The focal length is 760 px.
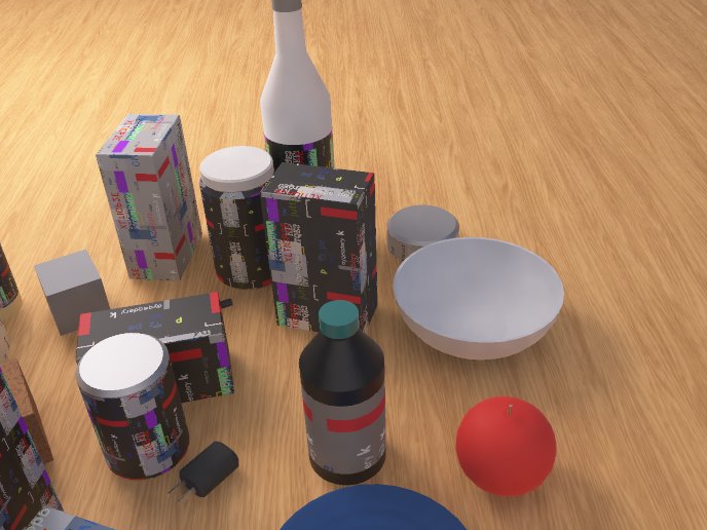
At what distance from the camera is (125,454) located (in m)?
0.625

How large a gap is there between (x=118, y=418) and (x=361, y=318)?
0.863 ft

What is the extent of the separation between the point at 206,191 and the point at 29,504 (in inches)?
13.77

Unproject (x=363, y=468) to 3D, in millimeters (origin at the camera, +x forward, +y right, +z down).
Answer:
(630, 8, 170)

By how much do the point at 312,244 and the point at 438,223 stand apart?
214 millimetres

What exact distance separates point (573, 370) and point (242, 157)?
0.403m

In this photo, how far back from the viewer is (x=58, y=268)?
810 mm

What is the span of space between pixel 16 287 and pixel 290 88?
376mm

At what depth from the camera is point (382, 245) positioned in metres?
0.915

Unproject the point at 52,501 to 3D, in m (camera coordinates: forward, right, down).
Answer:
(0.604, -0.240, 0.189)

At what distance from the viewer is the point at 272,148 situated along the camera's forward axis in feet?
2.709

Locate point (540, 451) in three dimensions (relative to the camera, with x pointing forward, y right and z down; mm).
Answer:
(584, 144, 144)

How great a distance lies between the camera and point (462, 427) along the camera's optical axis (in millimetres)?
612

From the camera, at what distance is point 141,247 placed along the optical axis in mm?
849

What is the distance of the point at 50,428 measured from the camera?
0.701 metres

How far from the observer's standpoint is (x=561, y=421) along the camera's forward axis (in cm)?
68.5

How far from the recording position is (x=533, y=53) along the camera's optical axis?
137.7cm

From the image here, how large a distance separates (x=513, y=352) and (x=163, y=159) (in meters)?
0.414
